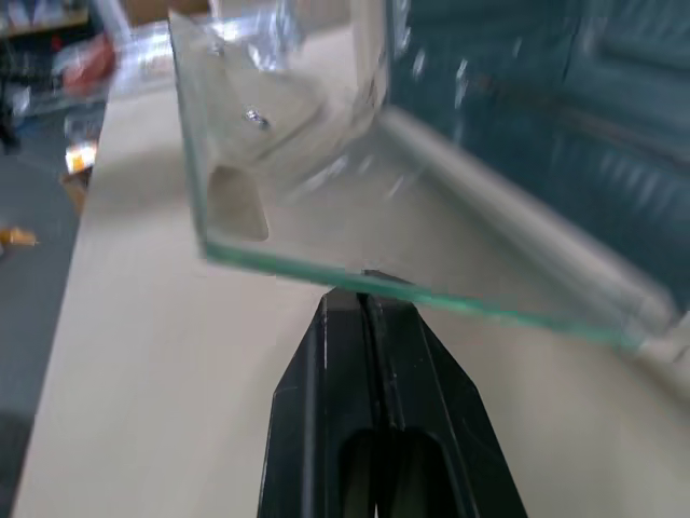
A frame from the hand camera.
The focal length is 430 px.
Depth difference? pixel (67,309) vs. pixel (354,313).
1. 58 cm
2. 30 cm
3. 16 cm
4. 8 cm
3
Depth difference? pixel (27,489) vs. pixel (279,419).
1. 16 cm
2. 9 cm
2
What is the depth value of pixel (401,337)?
1. 7 cm
2. 14 cm
1
depth from camera for pixel (279,427)
1. 6 cm
2. 3 cm
3. 13 cm
1
